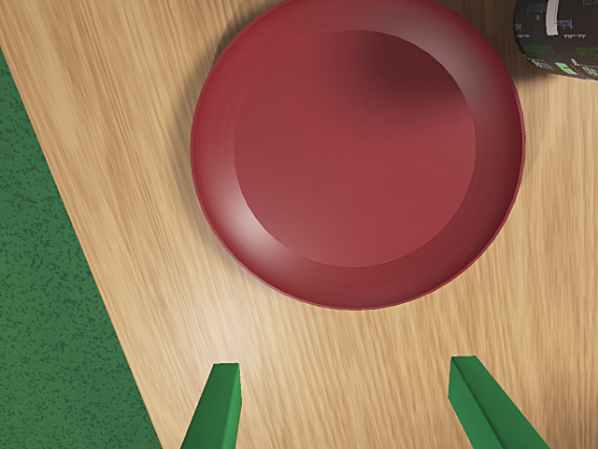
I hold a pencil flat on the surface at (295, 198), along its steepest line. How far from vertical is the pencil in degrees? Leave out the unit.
90

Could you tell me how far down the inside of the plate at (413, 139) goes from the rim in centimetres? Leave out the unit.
2

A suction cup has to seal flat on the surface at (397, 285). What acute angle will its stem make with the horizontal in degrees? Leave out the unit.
49

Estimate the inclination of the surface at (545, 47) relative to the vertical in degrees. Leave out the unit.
0

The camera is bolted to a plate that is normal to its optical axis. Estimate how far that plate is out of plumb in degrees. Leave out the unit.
68

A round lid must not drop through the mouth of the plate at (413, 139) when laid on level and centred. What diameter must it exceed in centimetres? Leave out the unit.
20

